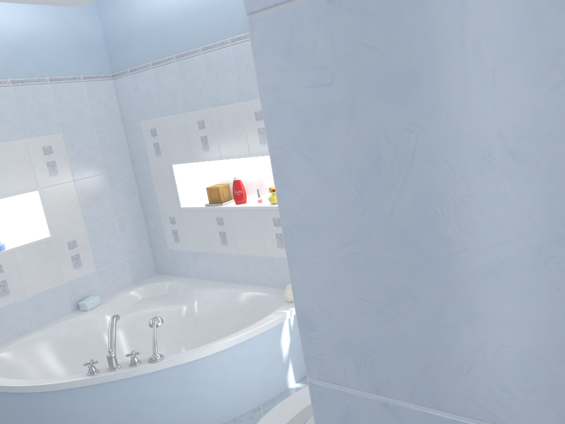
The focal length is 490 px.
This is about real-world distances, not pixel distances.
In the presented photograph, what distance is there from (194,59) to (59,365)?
7.08ft

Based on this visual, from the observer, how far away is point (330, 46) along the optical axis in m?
0.37

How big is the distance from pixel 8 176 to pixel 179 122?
1126 millimetres

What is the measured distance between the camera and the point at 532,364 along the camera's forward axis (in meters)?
0.34

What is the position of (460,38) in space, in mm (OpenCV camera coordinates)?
(113, -110, 310)

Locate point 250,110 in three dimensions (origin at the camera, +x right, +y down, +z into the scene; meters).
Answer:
(-0.19, -0.61, 2.97)

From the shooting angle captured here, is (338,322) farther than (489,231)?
Yes

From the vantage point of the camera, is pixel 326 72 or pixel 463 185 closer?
pixel 463 185

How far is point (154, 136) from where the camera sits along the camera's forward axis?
3.57m

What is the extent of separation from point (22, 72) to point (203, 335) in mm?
2096

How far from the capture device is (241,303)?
3303 mm

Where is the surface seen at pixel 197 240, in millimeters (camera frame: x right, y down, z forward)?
(-620, 208, 3584)

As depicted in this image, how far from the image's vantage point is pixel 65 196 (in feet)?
11.1

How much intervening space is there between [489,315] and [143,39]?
3.46 metres

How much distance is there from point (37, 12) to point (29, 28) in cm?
13

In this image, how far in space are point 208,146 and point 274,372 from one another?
1507 mm

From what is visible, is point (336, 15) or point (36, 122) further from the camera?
point (36, 122)

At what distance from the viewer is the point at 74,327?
10.8ft

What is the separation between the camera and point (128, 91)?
142 inches

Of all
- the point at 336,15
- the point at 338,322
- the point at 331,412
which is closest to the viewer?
the point at 336,15

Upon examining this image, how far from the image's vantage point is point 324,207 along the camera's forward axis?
408 mm

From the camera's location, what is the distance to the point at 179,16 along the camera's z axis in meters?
3.12

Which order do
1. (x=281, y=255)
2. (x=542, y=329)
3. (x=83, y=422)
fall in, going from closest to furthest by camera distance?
1. (x=542, y=329)
2. (x=83, y=422)
3. (x=281, y=255)
